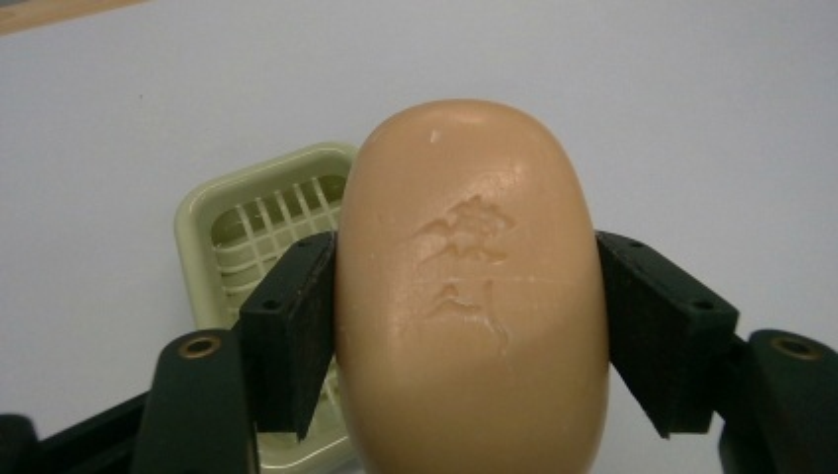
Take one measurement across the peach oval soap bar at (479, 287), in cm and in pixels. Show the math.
Actual size ≈ 5.2 cm
Edges: (336, 287), (601, 287)
Apparent size = 601 − 336 = 265 px
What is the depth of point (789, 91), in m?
0.257
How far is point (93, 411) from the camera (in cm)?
16.5
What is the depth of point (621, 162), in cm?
22.9
